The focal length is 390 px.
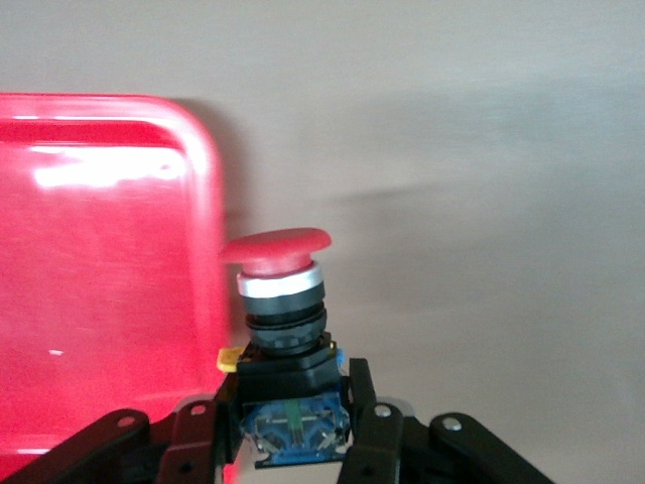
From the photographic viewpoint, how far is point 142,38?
0.210m

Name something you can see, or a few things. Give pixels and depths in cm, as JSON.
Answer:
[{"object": "red-capped button", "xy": [275, 252], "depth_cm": 12.8}]

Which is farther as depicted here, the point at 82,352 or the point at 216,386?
the point at 82,352

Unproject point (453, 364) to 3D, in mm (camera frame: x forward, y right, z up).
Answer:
(269, 88, -82)

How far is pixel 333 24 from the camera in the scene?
0.210m

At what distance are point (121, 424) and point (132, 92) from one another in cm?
18.2

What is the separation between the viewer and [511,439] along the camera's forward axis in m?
0.287

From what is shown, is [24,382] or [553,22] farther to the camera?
[24,382]

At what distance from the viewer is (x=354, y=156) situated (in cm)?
23.0

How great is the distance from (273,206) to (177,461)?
0.166 metres

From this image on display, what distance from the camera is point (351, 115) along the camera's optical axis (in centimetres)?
22.3

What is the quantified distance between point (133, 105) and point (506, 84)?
200mm

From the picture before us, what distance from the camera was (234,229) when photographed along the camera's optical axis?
0.787 feet

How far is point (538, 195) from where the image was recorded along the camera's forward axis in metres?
0.238

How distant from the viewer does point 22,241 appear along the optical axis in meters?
0.237

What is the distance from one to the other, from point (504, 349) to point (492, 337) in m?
0.013

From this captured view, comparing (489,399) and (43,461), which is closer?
(43,461)

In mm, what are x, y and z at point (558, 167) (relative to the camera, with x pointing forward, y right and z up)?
(234, 141, 47)
